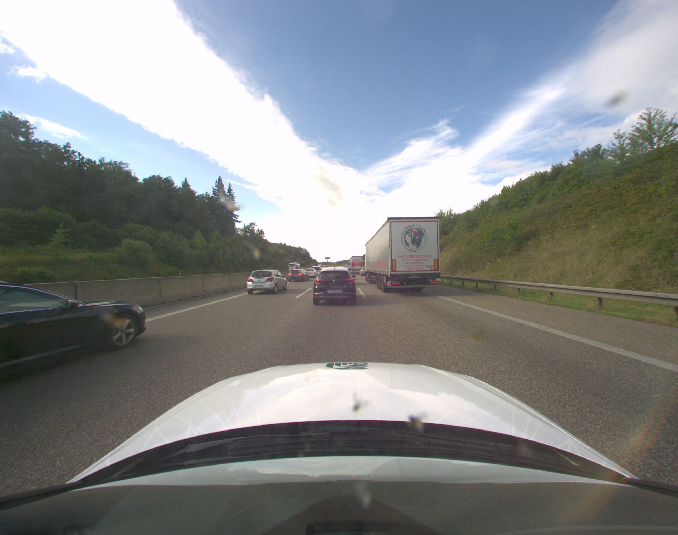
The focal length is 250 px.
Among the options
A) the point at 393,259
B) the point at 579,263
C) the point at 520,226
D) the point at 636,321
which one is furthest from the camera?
the point at 520,226

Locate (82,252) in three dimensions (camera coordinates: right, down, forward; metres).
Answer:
(-37.22, -1.92, 36.10)

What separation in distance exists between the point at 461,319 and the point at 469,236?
107ft

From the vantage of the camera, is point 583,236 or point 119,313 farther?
point 583,236

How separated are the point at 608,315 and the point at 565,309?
1.15 metres

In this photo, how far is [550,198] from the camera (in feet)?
96.4

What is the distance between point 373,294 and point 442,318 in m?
6.77

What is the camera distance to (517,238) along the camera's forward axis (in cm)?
2367

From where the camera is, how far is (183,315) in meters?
8.52

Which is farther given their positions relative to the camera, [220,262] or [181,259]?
[220,262]

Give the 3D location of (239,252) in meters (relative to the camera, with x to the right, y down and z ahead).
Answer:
(-31.33, -4.11, 76.23)

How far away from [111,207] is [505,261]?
290 feet

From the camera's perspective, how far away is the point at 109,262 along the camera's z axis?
3452cm

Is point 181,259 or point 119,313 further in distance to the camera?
point 181,259

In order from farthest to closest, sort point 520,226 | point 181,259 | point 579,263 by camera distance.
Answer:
point 181,259 > point 520,226 > point 579,263

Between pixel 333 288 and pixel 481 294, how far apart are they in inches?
339

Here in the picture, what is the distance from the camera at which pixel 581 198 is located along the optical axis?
2234 cm

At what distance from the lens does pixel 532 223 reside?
981 inches

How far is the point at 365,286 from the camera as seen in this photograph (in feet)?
67.0

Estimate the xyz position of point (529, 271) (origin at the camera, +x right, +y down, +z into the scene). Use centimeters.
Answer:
(1268, 33, 1733)

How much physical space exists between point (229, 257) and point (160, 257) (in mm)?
22652

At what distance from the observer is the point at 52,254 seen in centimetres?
2758

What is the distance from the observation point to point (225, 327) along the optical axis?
6738 mm
